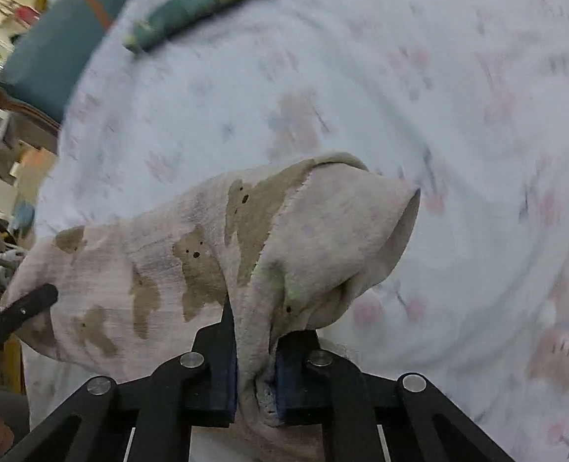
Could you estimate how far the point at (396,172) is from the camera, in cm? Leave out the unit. 19.9
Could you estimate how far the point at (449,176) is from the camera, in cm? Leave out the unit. 18.0
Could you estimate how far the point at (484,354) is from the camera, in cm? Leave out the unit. 13.7
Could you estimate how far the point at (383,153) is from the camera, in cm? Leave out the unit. 20.8
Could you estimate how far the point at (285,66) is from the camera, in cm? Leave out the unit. 27.7
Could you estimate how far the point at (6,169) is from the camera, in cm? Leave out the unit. 175.8
